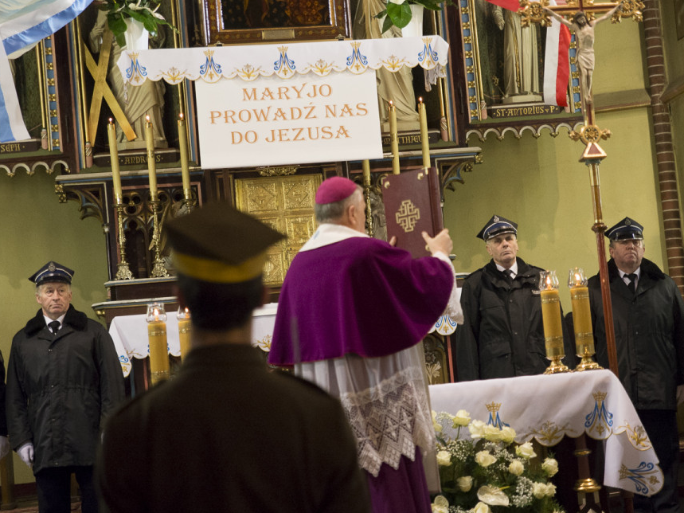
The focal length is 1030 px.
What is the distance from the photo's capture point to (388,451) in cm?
363

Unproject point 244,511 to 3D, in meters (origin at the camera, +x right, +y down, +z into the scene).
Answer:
(-0.15, 0.40, 1.62)

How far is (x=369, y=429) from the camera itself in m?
3.65

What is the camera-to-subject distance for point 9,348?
844 cm

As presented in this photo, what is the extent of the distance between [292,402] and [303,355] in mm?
2029

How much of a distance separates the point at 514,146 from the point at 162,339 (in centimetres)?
503

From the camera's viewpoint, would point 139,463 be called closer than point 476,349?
Yes

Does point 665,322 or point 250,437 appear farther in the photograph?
point 665,322

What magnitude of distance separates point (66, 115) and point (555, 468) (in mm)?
4740

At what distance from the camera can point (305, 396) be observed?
1728 mm

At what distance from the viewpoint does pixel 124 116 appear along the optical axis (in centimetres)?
759

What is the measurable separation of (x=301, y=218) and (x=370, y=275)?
3.86 meters

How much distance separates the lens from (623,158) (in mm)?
9063

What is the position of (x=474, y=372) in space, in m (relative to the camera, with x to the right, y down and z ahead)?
(0.81, 0.70, 6.24)

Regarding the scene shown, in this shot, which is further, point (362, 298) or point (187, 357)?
point (362, 298)

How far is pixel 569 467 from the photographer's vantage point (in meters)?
4.67

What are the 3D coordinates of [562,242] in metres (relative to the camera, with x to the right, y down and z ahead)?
(1.93, -0.12, 8.99)

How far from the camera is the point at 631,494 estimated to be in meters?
4.74

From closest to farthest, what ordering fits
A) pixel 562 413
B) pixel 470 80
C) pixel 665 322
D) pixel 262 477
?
pixel 262 477, pixel 562 413, pixel 665 322, pixel 470 80

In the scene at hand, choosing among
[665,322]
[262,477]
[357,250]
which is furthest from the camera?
[665,322]

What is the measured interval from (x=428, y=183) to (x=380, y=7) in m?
4.02

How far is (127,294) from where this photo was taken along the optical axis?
714 cm

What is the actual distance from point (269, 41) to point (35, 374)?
3004 millimetres
